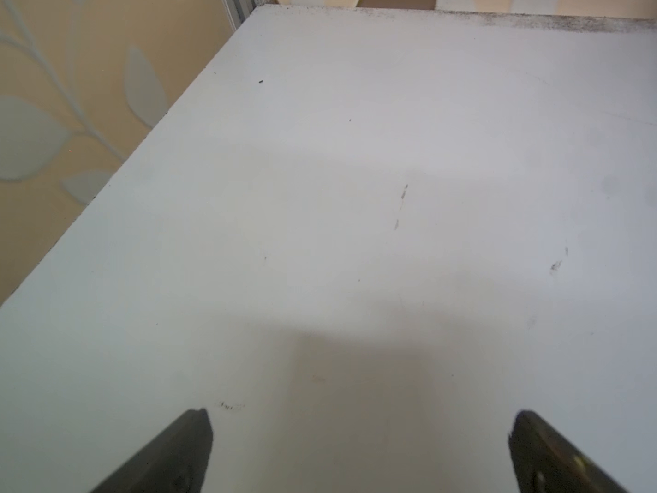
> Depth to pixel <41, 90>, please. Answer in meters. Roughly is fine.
Pixel <41, 90> sits about 0.26 m away.
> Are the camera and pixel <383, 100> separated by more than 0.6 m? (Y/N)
N
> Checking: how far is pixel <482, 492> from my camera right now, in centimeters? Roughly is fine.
Approximately 12 cm.
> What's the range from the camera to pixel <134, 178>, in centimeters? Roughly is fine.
Close to 26 cm.
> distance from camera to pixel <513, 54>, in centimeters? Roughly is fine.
Its depth is about 26 cm.
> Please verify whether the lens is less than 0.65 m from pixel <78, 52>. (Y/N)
Y
